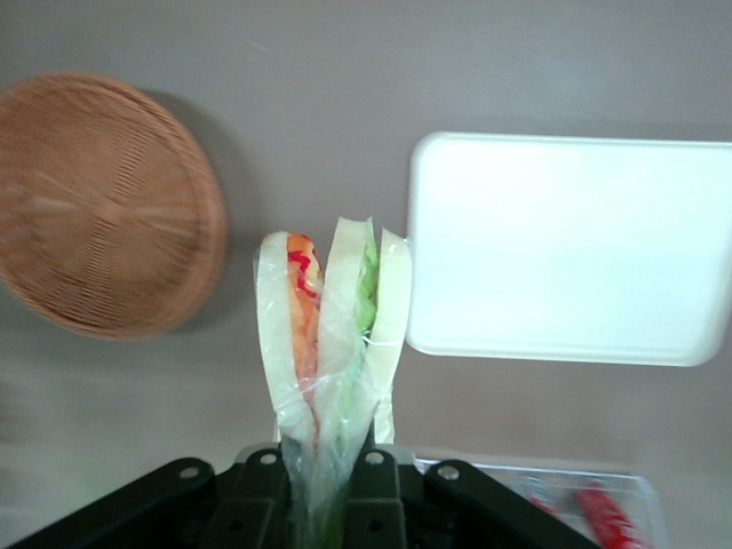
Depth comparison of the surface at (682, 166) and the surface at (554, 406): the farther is the surface at (554, 406).
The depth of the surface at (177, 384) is 599 millimetres.
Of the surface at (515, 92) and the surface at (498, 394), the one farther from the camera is the surface at (498, 394).
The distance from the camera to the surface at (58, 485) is 658 millimetres.
